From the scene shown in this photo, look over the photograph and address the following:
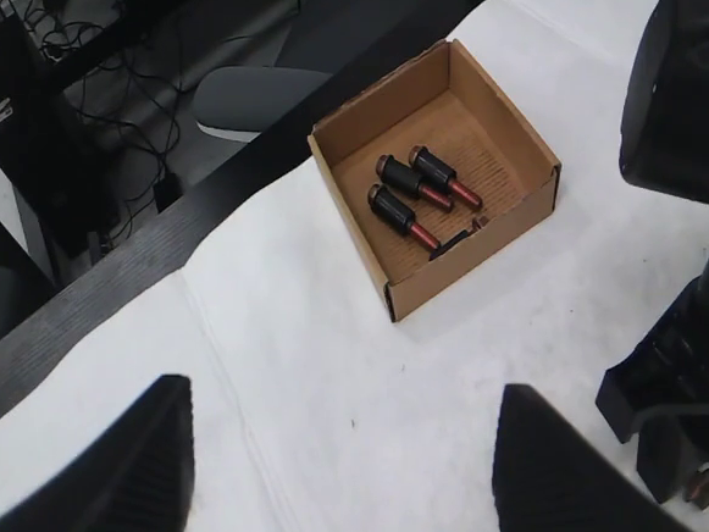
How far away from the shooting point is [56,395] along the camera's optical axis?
1.523 ft

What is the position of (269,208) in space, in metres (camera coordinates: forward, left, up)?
(0.508, 0.072, 0.049)

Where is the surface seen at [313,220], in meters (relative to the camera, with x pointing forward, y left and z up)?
(0.489, 0.034, 0.037)

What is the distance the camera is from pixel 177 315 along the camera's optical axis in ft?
1.59

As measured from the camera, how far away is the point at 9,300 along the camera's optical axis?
847mm

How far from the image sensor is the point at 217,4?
1800mm

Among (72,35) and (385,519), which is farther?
(72,35)

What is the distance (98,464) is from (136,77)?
1790 millimetres

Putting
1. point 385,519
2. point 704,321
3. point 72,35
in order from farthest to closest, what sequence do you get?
1. point 72,35
2. point 385,519
3. point 704,321

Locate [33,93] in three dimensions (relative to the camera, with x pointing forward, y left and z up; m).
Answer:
(1.201, 0.647, 0.349)

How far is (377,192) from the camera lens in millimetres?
454

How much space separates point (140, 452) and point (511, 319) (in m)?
0.34

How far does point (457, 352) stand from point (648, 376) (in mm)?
154

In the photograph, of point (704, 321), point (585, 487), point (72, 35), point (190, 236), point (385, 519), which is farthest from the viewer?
point (72, 35)

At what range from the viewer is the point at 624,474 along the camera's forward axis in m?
0.09

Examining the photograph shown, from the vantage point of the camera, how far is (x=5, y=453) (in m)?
0.44

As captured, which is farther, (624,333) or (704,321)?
(624,333)

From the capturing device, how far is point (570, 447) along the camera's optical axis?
0.11 metres

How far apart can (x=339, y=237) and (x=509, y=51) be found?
21.6 cm

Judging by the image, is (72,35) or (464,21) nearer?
(464,21)

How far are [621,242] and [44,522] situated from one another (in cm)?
40.2

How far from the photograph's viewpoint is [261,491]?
0.39 metres

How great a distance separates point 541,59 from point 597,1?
0.07 metres
